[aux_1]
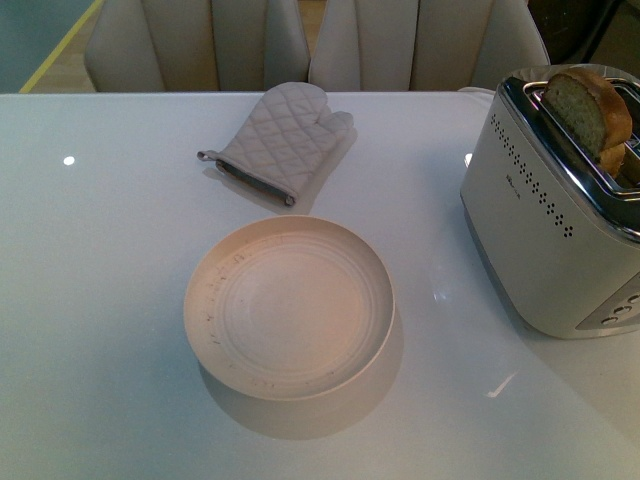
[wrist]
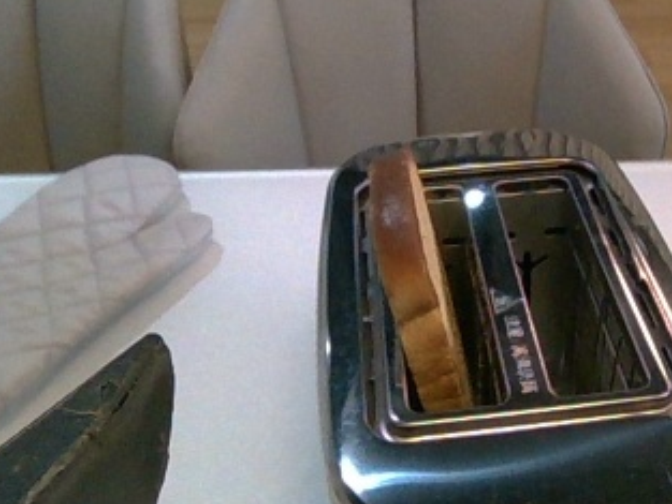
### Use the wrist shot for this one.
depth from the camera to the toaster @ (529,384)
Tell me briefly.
12.3 inches.

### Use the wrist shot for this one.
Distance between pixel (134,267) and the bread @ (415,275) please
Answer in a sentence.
I get 15.4 inches.

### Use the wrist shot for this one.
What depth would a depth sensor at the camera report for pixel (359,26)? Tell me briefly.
35.6 inches or so.

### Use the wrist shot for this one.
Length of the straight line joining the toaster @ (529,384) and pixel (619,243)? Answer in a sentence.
I get 4.2 inches.

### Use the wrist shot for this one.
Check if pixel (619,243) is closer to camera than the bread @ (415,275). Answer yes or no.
No

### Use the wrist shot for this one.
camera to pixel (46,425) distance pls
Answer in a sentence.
Pixel (46,425) sits about 3.4 inches away.

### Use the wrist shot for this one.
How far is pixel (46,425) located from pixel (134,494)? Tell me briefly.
0.5 inches or so.

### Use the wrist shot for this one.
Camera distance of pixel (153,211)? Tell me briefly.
Depth: 28.6 inches.

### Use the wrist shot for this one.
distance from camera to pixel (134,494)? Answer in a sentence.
I'd estimate 3.7 inches.

